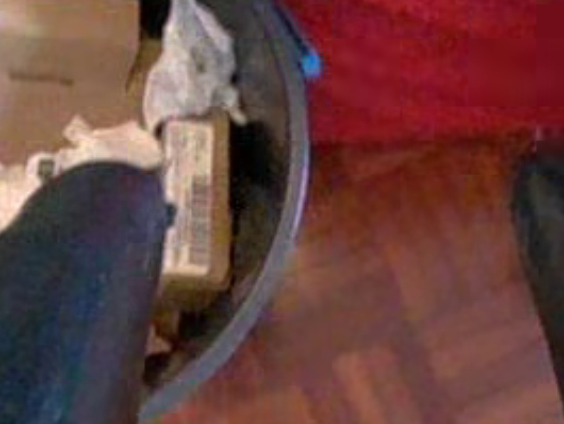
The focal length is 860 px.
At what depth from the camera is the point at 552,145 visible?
9.5 cm

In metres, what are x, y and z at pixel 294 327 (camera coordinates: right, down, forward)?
(0.011, 0.089, 0.684)

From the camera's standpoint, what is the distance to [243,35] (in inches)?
18.86

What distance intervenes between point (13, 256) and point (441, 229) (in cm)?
64.1

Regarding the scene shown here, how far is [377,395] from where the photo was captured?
2.241ft

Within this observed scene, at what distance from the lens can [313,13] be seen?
45.9 cm

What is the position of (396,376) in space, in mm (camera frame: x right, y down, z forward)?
(91, 128, 685)

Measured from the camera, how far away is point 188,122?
51.0cm

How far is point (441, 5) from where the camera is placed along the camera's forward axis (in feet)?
1.397

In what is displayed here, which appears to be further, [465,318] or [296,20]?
[465,318]

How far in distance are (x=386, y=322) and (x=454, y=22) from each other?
309mm

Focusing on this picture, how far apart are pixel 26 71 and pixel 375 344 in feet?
1.112

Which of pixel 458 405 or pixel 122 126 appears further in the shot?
pixel 458 405

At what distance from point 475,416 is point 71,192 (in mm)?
644

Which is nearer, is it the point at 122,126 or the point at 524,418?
the point at 122,126

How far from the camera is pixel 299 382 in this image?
2.233 ft

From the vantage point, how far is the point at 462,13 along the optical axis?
0.435m

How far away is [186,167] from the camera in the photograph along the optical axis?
19.87 inches

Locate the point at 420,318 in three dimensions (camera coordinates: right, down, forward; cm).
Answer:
(11.1, 8.4, 69.0)

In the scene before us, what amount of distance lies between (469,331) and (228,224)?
0.273 metres

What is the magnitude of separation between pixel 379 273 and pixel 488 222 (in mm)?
99
